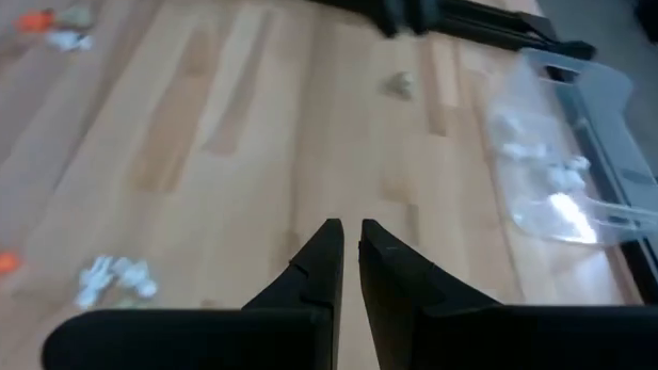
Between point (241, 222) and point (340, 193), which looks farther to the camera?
point (340, 193)

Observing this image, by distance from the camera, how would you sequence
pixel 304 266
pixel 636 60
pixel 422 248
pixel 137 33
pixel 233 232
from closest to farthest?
1. pixel 304 266
2. pixel 233 232
3. pixel 422 248
4. pixel 137 33
5. pixel 636 60

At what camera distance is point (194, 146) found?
0.315 m

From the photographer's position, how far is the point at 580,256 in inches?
13.80

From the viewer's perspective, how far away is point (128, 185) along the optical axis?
0.283 m

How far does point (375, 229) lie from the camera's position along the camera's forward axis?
9.8 cm

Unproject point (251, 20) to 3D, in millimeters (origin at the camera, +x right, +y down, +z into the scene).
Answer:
(-97, -205, 427)

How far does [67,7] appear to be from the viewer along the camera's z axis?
0.369 meters

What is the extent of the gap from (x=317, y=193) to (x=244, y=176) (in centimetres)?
6.7

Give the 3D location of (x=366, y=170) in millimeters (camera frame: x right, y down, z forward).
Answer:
(37, -15, 345)

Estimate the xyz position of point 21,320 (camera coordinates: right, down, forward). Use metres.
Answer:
(-0.199, 0.088, 0.221)

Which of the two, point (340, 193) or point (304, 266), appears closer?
point (304, 266)

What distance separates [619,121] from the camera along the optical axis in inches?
15.60

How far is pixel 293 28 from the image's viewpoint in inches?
17.21

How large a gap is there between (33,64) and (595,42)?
329.2 centimetres

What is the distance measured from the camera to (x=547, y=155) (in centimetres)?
40.3

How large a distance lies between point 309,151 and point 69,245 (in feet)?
0.685

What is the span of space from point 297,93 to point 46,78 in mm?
238

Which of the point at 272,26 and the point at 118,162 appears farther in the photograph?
the point at 272,26

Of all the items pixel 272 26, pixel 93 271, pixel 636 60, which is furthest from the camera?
pixel 636 60

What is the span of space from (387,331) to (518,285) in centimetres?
29.3

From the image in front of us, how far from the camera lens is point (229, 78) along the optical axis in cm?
36.9

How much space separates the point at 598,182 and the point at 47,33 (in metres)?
0.621
